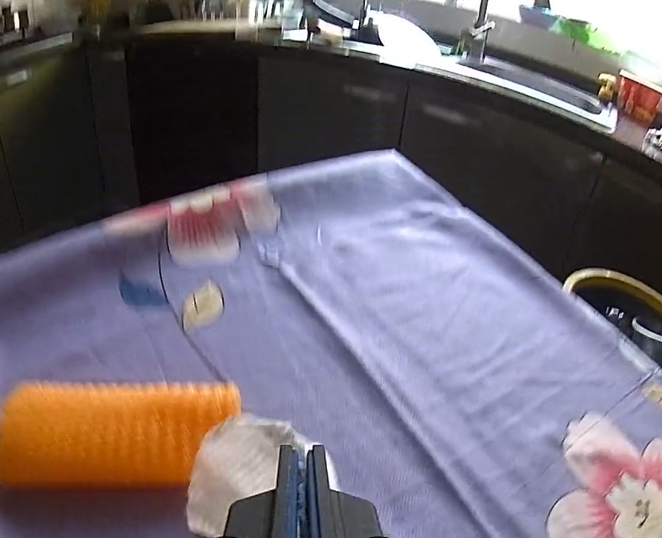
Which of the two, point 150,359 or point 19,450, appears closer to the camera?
point 19,450

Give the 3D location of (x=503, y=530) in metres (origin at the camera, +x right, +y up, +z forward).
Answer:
(0.097, -0.137, 0.208)

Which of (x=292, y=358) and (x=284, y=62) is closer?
(x=292, y=358)

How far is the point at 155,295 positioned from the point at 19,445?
169 mm

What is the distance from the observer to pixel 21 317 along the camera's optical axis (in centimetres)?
29.7

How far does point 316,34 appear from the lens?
3.144ft

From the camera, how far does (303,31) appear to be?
1.130 meters

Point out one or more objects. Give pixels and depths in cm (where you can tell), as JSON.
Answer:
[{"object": "orange foam net", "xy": [112, 434]}, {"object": "table", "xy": [452, 337], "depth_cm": 33.2}]

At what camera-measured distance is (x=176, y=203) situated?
404 mm

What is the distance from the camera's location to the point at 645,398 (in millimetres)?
300

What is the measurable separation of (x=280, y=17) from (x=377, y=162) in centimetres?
113.0

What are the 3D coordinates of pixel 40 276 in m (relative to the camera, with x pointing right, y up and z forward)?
(-0.235, 0.003, 0.322)

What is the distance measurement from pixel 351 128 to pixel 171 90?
0.642 m

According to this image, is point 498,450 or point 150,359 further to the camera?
point 150,359

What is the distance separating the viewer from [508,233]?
35.50 inches

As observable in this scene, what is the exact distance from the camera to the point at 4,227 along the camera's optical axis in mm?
1416

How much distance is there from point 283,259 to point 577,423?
0.871 feet

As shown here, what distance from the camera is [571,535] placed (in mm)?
205
